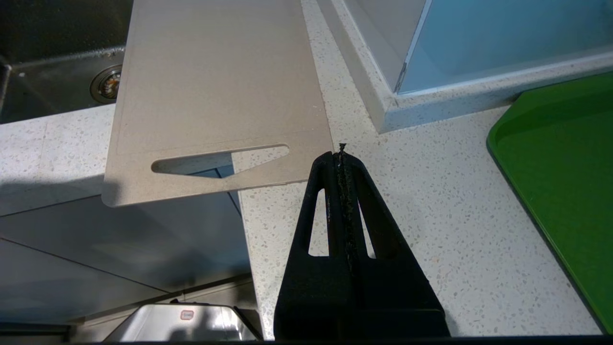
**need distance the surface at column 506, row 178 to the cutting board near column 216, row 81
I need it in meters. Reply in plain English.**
As the crow flies, the surface at column 506, row 178 to the cutting board near column 216, row 81 is 0.346 m.

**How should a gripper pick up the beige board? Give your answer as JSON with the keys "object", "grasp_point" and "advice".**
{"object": "beige board", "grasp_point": "the rim beside the handle slot, where it overhangs the counter edge", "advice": "Put one finger through the slot and the other around the outer edge, close firmly, then lift slowly and keep the board from tipping."}

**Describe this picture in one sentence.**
A black gripper reaches over a speckled white kitchen counter, with a flat beige board lying partly over a sink and a green tray-like object on the right.

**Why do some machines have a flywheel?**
A flywheel stores energy as it spins, which helps keep the machine's speed steady.

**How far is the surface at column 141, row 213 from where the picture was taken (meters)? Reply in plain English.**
The surface at column 141, row 213 has a depth from the camera of 0.445 m.

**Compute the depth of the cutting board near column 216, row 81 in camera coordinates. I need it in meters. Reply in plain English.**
The camera sees the cutting board near column 216, row 81 at a depth of 0.380 m.

